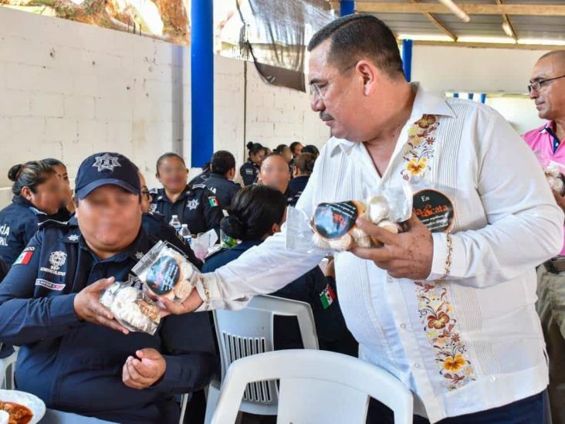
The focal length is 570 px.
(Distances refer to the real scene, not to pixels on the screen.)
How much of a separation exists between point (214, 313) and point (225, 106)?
6662 millimetres

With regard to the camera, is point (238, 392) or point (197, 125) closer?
point (238, 392)

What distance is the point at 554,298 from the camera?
2.43m

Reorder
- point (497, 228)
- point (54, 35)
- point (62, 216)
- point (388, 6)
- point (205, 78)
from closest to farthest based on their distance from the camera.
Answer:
point (497, 228) → point (62, 216) → point (54, 35) → point (205, 78) → point (388, 6)

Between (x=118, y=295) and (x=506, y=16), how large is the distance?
12942 millimetres

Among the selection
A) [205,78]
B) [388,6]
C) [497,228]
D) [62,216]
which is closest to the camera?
[497,228]

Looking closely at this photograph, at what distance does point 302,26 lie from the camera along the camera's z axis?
10266mm

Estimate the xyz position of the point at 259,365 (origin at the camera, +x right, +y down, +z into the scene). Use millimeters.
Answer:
(-68, 461, 1707)

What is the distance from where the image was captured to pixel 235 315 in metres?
2.47

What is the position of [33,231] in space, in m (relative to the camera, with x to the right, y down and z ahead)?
(-1.55, 0.12, 3.54)

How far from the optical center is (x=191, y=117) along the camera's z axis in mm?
7641

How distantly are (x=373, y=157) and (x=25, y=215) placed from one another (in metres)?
2.88

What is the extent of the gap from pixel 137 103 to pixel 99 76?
737 mm

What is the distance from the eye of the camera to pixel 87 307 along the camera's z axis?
4.76 feet

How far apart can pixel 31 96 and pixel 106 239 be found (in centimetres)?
397

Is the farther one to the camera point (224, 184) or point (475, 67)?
point (475, 67)

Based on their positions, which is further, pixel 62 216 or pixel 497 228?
pixel 62 216

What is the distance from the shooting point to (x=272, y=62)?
31.8 feet

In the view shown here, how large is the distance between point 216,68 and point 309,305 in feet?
22.2

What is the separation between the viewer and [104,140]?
6.12 metres

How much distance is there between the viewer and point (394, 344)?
4.72 feet

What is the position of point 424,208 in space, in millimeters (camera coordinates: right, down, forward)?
(285, -8, 1140)

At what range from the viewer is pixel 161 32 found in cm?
734
